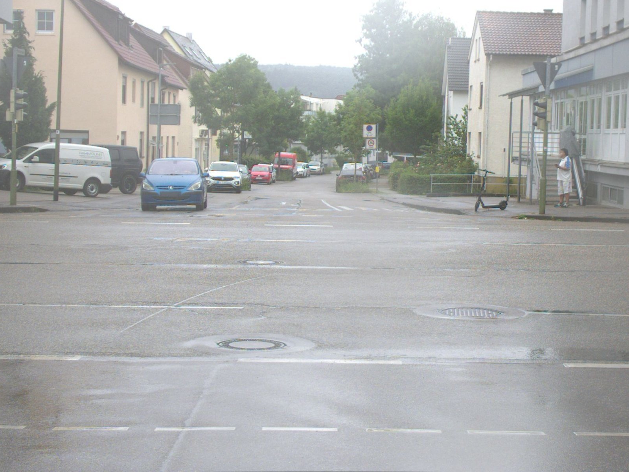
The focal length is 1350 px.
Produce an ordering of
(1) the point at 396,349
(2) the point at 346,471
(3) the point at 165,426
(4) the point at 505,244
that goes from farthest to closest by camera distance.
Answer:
1. (4) the point at 505,244
2. (1) the point at 396,349
3. (3) the point at 165,426
4. (2) the point at 346,471

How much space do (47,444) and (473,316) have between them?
800cm

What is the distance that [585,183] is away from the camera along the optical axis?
129 ft

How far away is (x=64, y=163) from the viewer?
46.9 meters

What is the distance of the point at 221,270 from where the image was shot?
65.2ft

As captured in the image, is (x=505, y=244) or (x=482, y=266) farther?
(x=505, y=244)

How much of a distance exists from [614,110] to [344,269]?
80.7 ft

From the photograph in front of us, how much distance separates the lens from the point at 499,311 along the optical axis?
15976 mm

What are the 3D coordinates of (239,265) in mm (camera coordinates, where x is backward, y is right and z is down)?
(-20721, -1157, 454)

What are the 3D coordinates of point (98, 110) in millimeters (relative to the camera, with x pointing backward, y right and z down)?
(-65882, -10569, -6091)

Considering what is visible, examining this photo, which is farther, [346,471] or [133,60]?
[133,60]

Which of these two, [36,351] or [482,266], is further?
[482,266]

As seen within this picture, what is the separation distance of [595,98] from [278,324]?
3405cm

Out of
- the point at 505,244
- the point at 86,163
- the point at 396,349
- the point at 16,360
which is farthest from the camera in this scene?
the point at 86,163

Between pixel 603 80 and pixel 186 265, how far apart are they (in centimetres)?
2619

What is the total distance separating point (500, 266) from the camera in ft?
69.1

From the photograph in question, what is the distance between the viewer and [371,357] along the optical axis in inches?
502

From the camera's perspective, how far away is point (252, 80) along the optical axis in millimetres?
77353

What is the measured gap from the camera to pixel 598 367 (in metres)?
12.4

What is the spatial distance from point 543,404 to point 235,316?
220 inches

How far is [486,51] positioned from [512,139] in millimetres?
7610

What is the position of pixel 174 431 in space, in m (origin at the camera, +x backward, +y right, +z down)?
(-9.19, -0.96, 1.32)

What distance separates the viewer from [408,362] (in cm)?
1243
